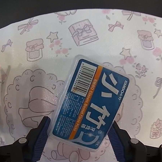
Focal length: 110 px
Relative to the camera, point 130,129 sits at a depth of 129 mm.
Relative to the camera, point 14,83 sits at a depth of 137 mm.
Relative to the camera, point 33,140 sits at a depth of 76 mm.
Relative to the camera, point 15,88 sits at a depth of 136 mm.
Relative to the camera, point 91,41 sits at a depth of 138 mm.
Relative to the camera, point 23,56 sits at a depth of 139 mm.
